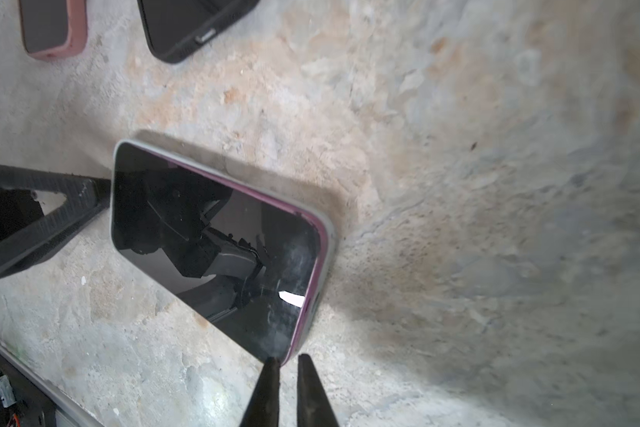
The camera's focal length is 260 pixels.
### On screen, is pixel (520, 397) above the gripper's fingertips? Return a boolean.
False.

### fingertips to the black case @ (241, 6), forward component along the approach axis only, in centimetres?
8.5 cm or so.

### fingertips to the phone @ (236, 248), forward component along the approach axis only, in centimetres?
4.5 cm or so.

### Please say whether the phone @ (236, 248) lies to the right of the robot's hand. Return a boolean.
false

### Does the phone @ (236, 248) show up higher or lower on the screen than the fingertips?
In the frame, the phone @ (236, 248) appears higher than the fingertips.

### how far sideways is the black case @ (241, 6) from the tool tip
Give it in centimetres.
1.7 cm left to line up with the black case @ (241, 6).

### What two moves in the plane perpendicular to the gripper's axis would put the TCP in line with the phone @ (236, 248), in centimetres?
The alignment correction needed for the phone @ (236, 248) in the gripper's frame is 2.1 cm left and 2.1 cm up.

